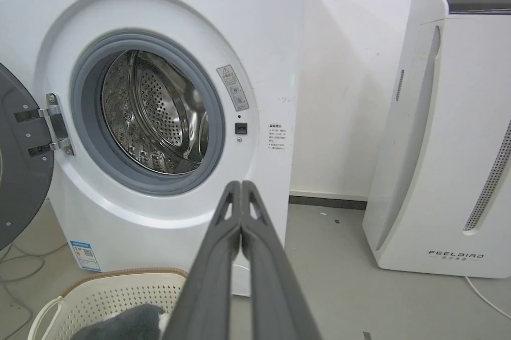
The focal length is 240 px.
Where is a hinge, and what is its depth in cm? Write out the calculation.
Location: (51, 113)
Endpoints: (46, 98), (61, 149)
Apparent span = √((61 − 46)² + (149 − 98)²) = 53 px
True span ≈ 11.1 cm
Distance from the camera = focal length × true span ÷ apparent span = 240 × 11.1 ÷ 53 = 50.3 cm
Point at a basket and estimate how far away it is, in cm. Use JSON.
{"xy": [110, 292], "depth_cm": 57.2}
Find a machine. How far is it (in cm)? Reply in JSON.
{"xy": [140, 116], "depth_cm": 84.6}
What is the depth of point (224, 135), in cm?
47.0
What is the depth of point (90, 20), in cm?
42.1
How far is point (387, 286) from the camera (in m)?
0.69
